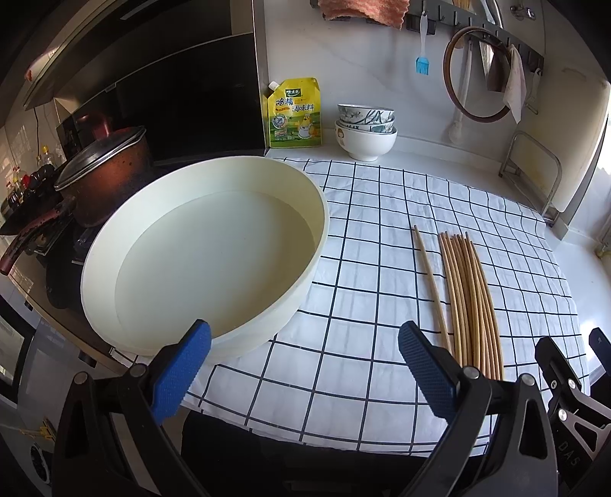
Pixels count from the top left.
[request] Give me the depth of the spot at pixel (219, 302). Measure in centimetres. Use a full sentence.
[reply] The spot at pixel (219, 302) appears at a camera distance of 21.1 cm.
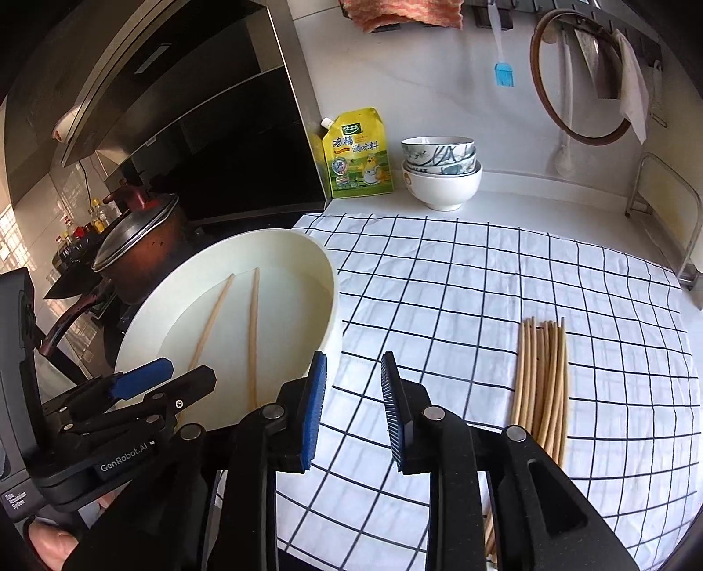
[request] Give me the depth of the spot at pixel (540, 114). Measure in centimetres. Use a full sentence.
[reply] The spot at pixel (540, 114) appears at a camera distance of 30.0 cm.
